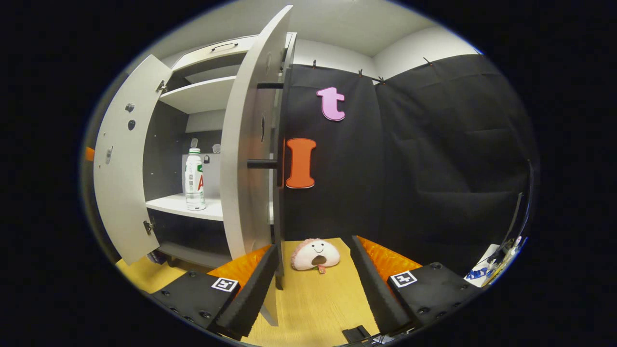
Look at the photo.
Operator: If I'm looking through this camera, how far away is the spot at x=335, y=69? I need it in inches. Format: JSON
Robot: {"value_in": 37.3}
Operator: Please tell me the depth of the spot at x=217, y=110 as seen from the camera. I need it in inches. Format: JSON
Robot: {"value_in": 23.3}
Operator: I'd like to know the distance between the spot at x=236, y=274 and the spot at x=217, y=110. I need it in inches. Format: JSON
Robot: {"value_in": 31.1}
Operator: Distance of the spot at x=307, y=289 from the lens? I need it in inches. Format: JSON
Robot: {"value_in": 17.2}
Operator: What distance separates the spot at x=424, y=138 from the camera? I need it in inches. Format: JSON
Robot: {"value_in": 27.0}
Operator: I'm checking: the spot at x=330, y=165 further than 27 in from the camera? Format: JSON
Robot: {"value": true}
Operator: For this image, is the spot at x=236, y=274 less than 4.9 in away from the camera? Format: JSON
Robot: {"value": true}
